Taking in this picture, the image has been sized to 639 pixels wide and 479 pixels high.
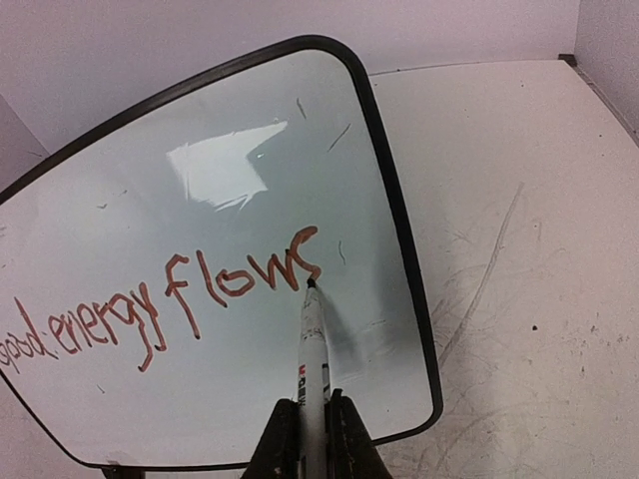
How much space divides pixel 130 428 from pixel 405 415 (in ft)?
0.57

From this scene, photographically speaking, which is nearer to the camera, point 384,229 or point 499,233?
point 384,229

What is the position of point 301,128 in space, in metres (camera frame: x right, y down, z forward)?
(-0.004, -0.041, 0.119)

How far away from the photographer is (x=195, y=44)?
485mm

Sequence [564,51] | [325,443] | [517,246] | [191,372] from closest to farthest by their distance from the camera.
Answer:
[325,443] < [191,372] < [517,246] < [564,51]

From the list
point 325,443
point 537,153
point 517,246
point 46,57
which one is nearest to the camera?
point 325,443

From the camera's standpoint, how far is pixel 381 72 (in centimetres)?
47.2

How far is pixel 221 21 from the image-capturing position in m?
0.45

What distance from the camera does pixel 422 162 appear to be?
13.13 inches

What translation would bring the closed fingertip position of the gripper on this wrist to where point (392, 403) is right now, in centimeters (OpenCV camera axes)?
(3.9, 3.3, 6.9)

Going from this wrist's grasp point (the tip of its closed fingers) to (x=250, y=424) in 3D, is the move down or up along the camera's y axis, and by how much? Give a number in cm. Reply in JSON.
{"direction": "down", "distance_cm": 5.0}

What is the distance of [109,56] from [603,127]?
77.6cm

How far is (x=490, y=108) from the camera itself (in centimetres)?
35.6

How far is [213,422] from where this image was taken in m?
0.17

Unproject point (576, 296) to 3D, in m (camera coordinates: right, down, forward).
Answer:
(0.202, 0.042, 0.208)

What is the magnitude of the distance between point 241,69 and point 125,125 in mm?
52

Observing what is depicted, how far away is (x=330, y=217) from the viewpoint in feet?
0.43

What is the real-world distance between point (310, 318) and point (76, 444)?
0.24 metres

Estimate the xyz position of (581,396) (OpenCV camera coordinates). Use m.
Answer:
(0.182, 0.105, 0.167)

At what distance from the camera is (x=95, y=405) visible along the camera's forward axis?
17.6cm

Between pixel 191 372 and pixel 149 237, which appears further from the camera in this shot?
pixel 191 372

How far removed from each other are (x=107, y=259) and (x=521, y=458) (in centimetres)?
26.3

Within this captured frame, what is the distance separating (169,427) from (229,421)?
4.3cm

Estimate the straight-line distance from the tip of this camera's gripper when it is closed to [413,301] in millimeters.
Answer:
68

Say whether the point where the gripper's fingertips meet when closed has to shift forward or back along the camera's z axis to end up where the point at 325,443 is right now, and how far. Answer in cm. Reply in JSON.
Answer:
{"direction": "back", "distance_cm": 2.0}

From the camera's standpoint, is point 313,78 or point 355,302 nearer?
point 313,78

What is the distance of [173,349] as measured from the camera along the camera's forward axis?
0.16 m
